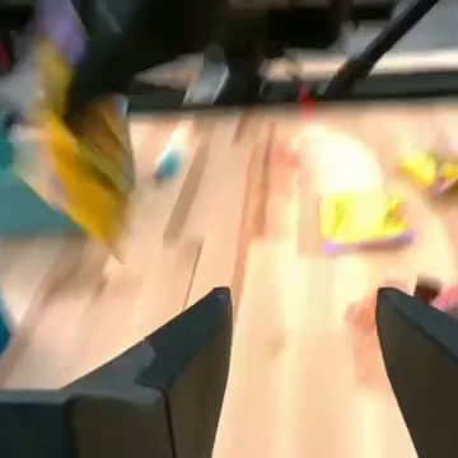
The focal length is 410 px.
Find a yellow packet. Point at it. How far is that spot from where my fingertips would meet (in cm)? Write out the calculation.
Where the fingertips would meet: at (306, 304), depth ≈ 11.0 cm
Yellow packet: at (364, 220), depth ≈ 39.2 cm
Ahead = object depth − fingertip depth = 39.2 − 11.0 = 28.2 cm
Right of the fingertips ≈ 8.1 cm
Down from the fingertips ≈ -3.0 cm
Straight-line distance = √(ahead² + right² + down²) = √(28.2² + 8.1² + (-3.0)²) = 29.5 cm
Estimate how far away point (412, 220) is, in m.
0.386
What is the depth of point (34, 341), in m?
0.321
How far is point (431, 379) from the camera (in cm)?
7.7
